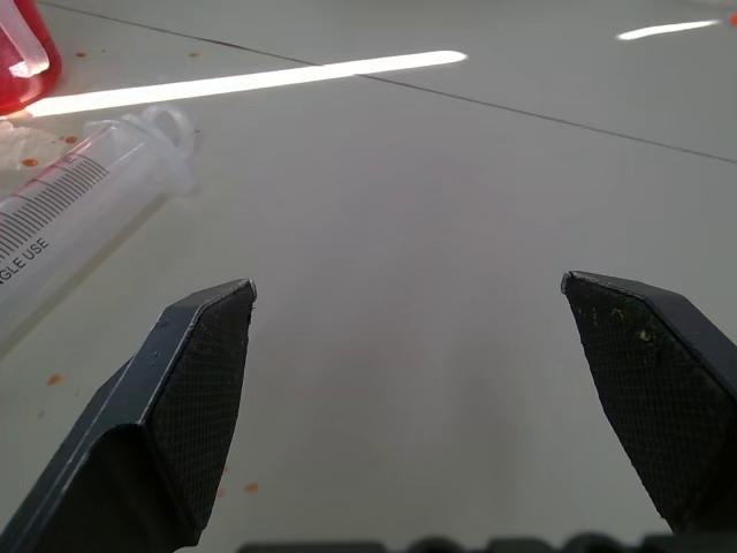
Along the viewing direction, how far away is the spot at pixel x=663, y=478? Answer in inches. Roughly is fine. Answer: Estimated at 3 inches.
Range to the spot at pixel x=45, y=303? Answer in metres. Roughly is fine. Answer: Around 0.19 metres.
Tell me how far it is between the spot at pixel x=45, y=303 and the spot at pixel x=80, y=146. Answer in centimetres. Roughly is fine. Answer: Straight line: 8 centimetres.
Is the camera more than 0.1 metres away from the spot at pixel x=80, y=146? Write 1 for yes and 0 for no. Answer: 1
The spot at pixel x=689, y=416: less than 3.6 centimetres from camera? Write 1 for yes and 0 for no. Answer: 0
